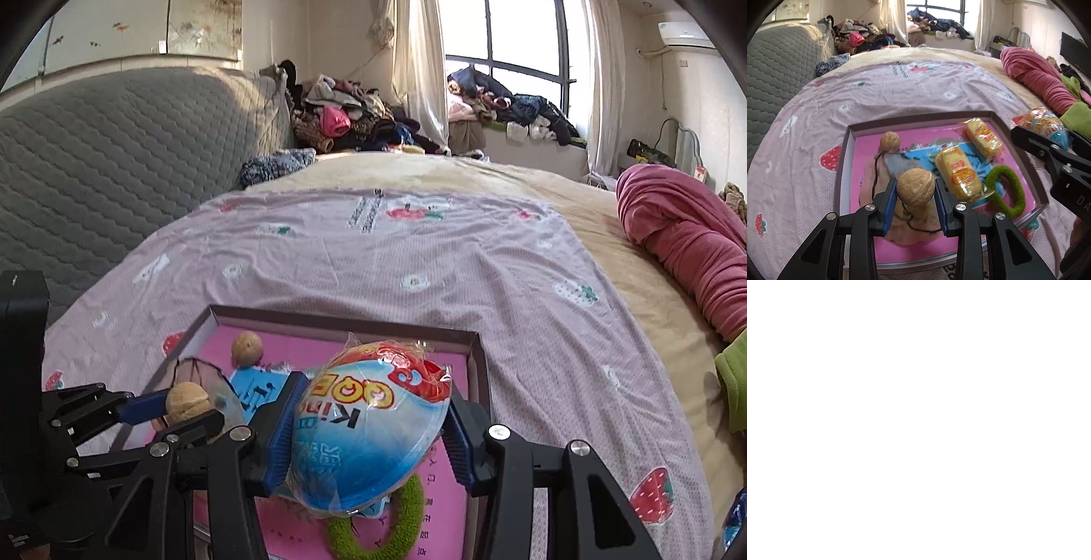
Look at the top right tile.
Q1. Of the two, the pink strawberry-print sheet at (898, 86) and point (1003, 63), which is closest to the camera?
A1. The pink strawberry-print sheet at (898, 86)

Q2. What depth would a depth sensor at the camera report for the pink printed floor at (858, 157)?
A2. 21.0 cm

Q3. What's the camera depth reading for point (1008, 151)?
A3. 21.6 cm

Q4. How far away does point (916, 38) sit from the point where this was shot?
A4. 177.7 cm

